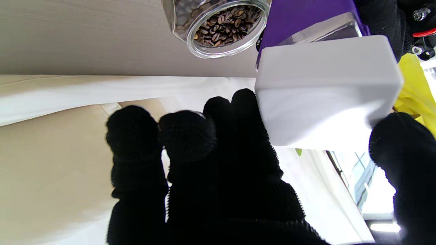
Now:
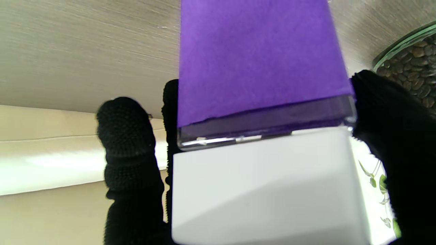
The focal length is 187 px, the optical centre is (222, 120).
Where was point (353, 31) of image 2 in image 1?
out of view
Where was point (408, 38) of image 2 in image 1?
out of view
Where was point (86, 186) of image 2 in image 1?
out of view
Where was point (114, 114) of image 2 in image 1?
moved
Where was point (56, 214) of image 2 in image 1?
out of view
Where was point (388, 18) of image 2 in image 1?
out of view
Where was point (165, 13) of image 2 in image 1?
out of view
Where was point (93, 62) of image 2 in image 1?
out of view
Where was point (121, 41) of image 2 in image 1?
out of view
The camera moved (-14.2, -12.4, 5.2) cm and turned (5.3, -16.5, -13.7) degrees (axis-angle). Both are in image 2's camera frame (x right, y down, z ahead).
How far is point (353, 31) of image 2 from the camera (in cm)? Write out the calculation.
In image 1: out of view, so can't triangulate
Estimated depth ≈ 16.4 cm
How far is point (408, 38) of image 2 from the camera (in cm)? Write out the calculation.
In image 1: out of view, so can't triangulate
Estimated depth ≈ 17.2 cm
